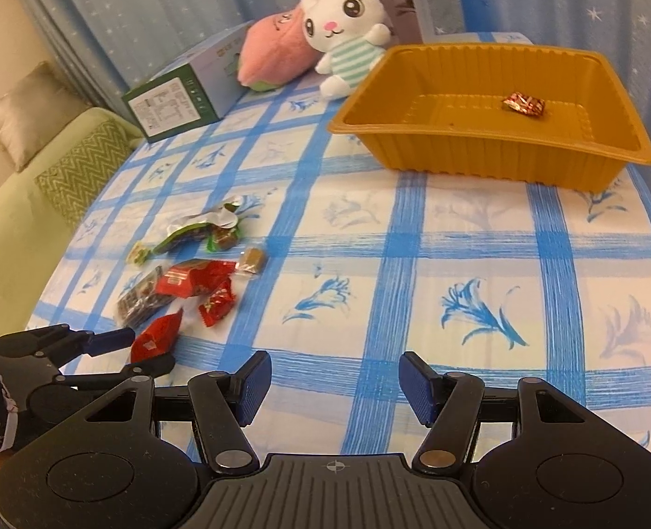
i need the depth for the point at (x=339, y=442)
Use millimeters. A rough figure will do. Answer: 197
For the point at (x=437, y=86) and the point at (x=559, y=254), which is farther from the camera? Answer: point at (x=437, y=86)
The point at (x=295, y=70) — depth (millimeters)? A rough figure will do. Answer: 545
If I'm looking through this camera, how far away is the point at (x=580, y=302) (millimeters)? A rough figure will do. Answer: 192
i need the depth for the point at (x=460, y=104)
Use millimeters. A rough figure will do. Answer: 364
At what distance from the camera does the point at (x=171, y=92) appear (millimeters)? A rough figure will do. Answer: 533
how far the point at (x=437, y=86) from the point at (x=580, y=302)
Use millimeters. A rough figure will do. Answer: 317
